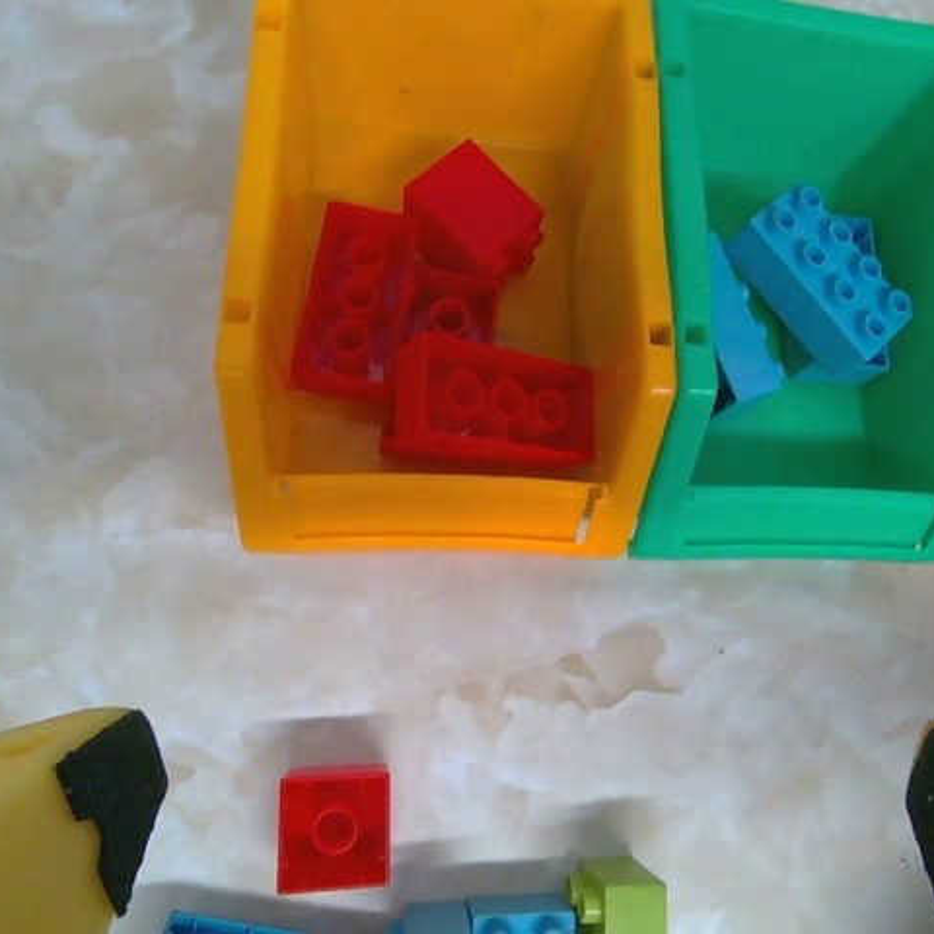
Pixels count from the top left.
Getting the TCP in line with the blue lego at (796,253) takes nine centimetres right and two centimetres up.
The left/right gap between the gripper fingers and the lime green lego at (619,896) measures three centimetres right.
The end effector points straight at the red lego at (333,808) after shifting six centimetres left and eleven centimetres down.
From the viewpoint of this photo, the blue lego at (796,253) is twenty-six centimetres away.
